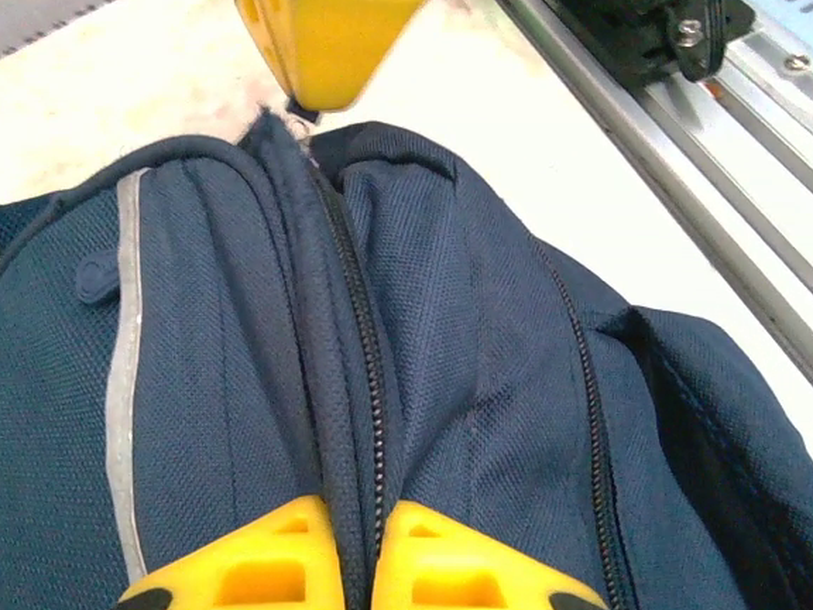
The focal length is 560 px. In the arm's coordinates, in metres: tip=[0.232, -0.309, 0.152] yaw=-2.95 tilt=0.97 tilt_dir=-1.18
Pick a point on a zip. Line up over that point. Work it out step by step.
Zip: pixel (617, 579)
Where the gripper would land: (361, 533)
Gap right in the image: about 0.046 m
Gap up in the image: about -0.004 m
Image right, in the arm's axes = (cos(yaw), sin(yaw)) = (cos(-2.95), sin(-2.95)) = (-0.982, -0.190)
Image up, in the arm's axes = (-sin(yaw), cos(yaw)) = (0.190, -0.982)
Move = gap right * image right + gap up * image up = 0.046 * (-0.982, -0.190) + (-0.004) * (0.190, -0.982) = (-0.046, -0.005) m
Target = tip + move = (0.232, -0.309) + (-0.046, -0.005) = (0.186, -0.314) m
Distance to move = sqrt((-0.046)^2 + (-0.005)^2) = 0.046 m
Lined up before moving (within 0.02 m)? 0.046 >= 0.02, so no
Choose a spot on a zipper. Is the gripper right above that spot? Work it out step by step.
Zipper: pixel (354, 280)
Where the gripper would land: (361, 533)
Gap right in the image: about 0.003 m
Gap up in the image: about 0.042 m
Image right, in the arm's axes = (cos(yaw), sin(yaw)) = (cos(-2.95), sin(-2.95)) = (-0.982, -0.190)
Image up, in the arm's axes = (-sin(yaw), cos(yaw)) = (0.190, -0.982)
Move = gap right * image right + gap up * image up = 0.003 * (-0.982, -0.190) + 0.042 * (0.190, -0.982) = (0.005, -0.042) m
Target = tip + move = (0.232, -0.309) + (0.005, -0.042) = (0.237, -0.351) m
Distance to move = sqrt(0.005^2 + (-0.042)^2) = 0.042 m
Lined up (within 0.02 m)? 0.042 >= 0.02, so no
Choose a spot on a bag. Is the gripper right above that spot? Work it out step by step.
Bag: pixel (222, 332)
Where the gripper would land: (361, 533)
Gap right in the image: about -0.029 m
Gap up in the image: about 0.040 m
Image right, in the arm's axes = (cos(yaw), sin(yaw)) = (cos(-2.95), sin(-2.95)) = (-0.982, -0.190)
Image up, in the arm's axes = (-sin(yaw), cos(yaw)) = (0.190, -0.982)
Move = gap right * image right + gap up * image up = -0.029 * (-0.982, -0.190) + 0.040 * (0.190, -0.982) = (0.036, -0.034) m
Target = tip + move = (0.232, -0.309) + (0.036, -0.034) = (0.268, -0.343) m
Distance to move = sqrt(0.036^2 + (-0.034)^2) = 0.050 m
Lined up (within 0.02 m)? 0.050 >= 0.02, so no
